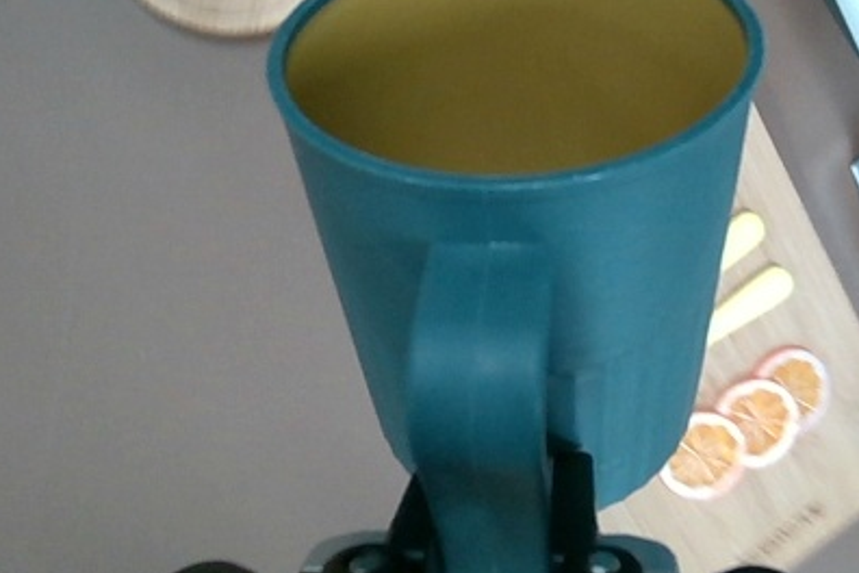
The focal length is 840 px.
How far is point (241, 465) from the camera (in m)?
0.476
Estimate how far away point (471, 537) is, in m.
0.124
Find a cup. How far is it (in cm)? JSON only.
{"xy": [513, 107], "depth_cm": 18.9}
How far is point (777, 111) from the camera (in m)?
0.547
